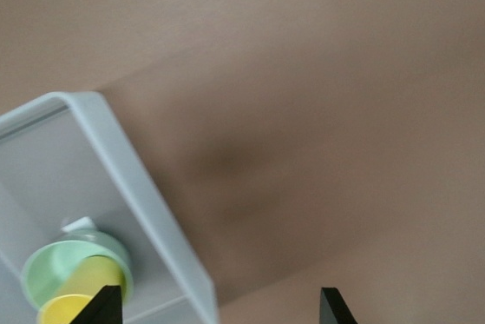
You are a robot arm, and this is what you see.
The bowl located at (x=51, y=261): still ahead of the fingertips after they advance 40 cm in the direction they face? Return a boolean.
false
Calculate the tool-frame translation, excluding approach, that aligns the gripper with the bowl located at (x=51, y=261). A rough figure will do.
Aligning the claw with the bowl located at (x=51, y=261) in the end effector's frame takes 23 cm to the left and 8 cm down.
